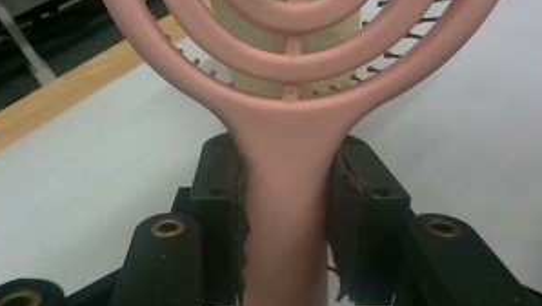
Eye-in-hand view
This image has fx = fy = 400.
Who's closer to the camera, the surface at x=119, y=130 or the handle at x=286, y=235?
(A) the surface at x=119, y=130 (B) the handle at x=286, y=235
B
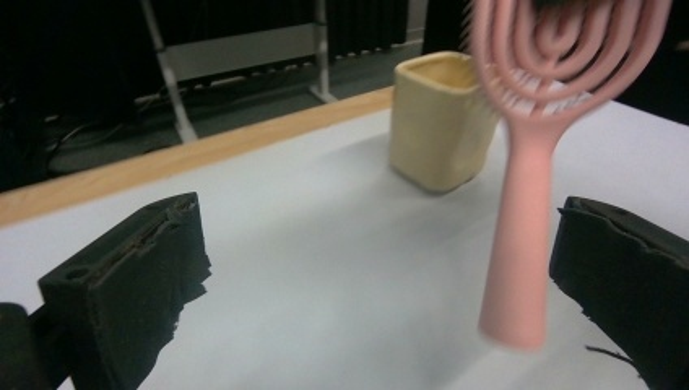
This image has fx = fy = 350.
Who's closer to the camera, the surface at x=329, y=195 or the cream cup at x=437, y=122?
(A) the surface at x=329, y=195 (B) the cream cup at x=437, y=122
B
